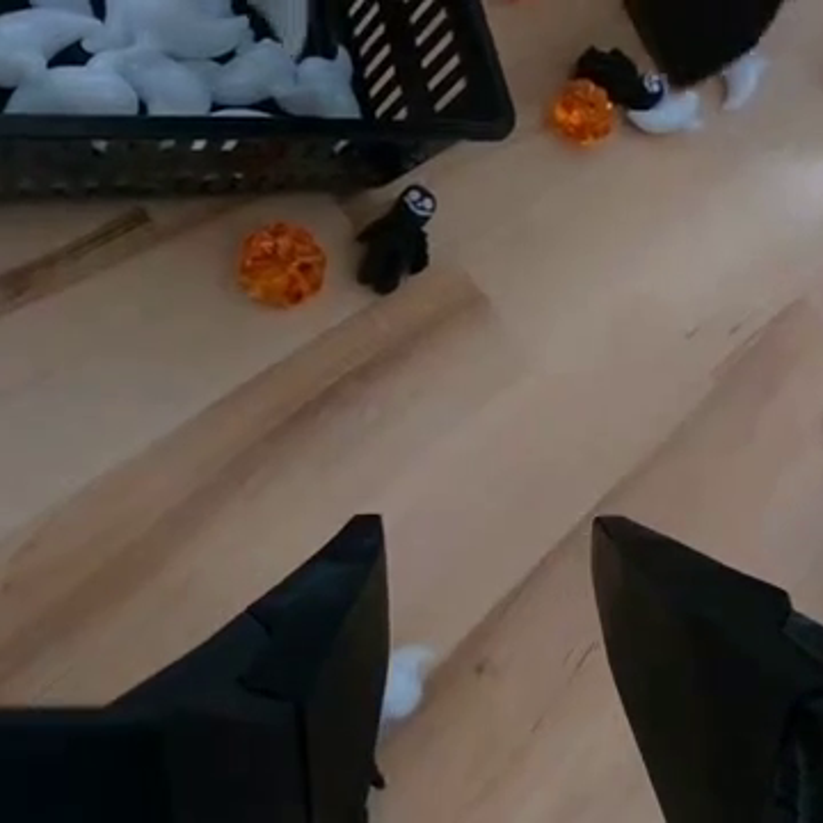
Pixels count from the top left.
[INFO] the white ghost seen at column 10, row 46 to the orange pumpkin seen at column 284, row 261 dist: 8 centimetres
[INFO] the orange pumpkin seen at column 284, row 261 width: 2 centimetres
